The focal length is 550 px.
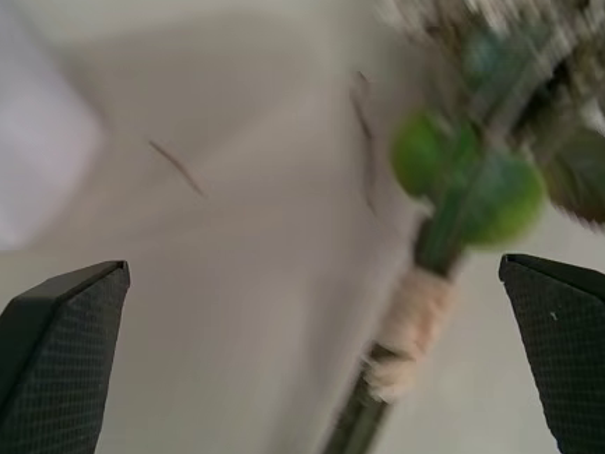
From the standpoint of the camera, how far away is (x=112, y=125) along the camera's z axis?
0.192 m

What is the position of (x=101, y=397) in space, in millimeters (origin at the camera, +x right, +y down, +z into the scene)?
(-32, 27, 86)

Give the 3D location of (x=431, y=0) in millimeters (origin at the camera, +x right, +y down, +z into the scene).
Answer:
(37, -66, 161)

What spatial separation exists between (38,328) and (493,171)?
0.391 ft

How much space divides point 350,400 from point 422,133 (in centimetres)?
7.6

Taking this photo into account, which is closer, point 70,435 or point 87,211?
point 70,435

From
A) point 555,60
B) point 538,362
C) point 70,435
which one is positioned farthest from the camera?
point 555,60

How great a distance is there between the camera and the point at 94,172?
0.184 metres

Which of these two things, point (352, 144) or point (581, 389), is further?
point (352, 144)

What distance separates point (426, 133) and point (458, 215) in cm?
2.6

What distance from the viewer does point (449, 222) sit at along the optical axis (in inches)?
5.86

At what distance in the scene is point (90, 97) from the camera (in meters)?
0.195

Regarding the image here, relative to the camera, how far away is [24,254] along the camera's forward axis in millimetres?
172

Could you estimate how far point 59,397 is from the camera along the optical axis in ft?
0.227

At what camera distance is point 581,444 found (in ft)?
0.261

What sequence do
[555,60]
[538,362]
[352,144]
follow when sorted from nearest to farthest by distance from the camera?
[538,362] → [555,60] → [352,144]

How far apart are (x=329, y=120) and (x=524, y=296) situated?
111 millimetres

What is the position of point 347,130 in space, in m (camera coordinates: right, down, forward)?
(0.015, -0.033, 0.191)

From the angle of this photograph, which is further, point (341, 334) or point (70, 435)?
point (341, 334)

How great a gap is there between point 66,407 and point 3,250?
0.121 meters

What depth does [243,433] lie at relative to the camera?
0.153 metres

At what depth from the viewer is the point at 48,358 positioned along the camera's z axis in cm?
6.6

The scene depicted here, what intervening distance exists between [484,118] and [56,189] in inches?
5.04
